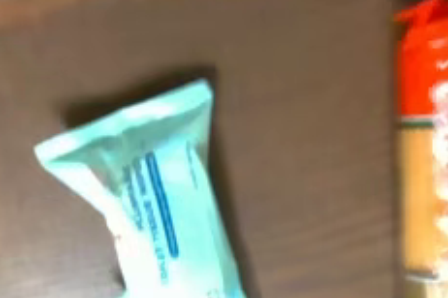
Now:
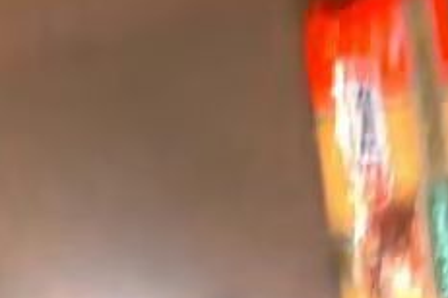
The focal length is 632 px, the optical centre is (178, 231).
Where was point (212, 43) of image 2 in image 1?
[285, 23]
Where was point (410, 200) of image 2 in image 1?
out of view
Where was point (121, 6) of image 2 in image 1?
out of view
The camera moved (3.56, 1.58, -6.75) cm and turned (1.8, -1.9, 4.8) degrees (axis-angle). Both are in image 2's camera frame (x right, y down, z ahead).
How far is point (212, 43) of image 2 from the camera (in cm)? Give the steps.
Same point in image 1: (285, 23)
Lens distortion: small
With the camera's turn undone = (285, 23) rotated by (-1.8, 1.9, -4.8) degrees = (289, 35)
Disparity in x = 289 - 212 = 77 px
Pixels from centre = 289 - 178 = 111 px
Depth = (focal length * move right - pixels from centre * move ahead) / disparity = (632 * 3.56 - 111 * (-6.75)) / 77 = (2249.92 - (-749.25)) / 77 = 2999.17 / 77 = 39.0 cm
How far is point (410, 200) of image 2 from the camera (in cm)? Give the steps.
Same point in image 1: out of view, so can't triangulate
Depth by eye: about 35.9 cm
